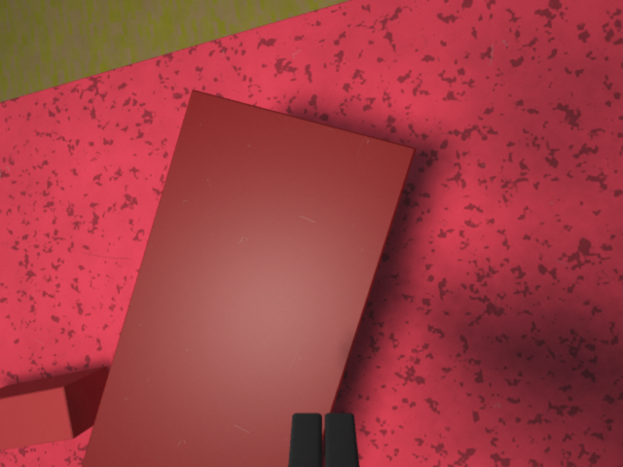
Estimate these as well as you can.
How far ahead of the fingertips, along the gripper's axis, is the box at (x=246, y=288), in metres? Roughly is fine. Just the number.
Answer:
0.06
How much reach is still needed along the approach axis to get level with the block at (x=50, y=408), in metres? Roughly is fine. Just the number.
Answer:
0.09
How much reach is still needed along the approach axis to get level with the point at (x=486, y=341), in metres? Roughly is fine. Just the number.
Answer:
0.11
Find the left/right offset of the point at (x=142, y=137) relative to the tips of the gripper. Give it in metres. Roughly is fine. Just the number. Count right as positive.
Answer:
-0.13
